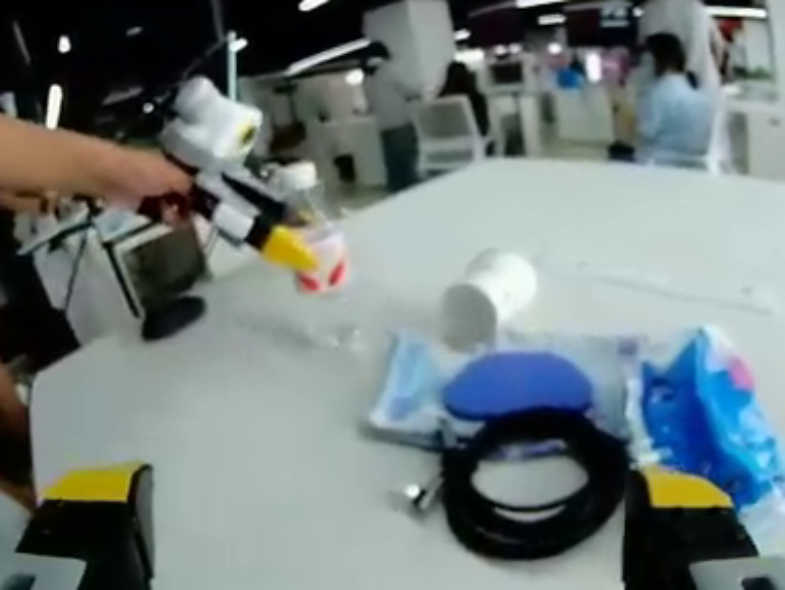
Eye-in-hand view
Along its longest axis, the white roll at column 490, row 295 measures 10.2 centimetres.
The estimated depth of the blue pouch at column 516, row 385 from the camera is 30.1 centimetres.
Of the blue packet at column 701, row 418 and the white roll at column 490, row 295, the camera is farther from the white roll.
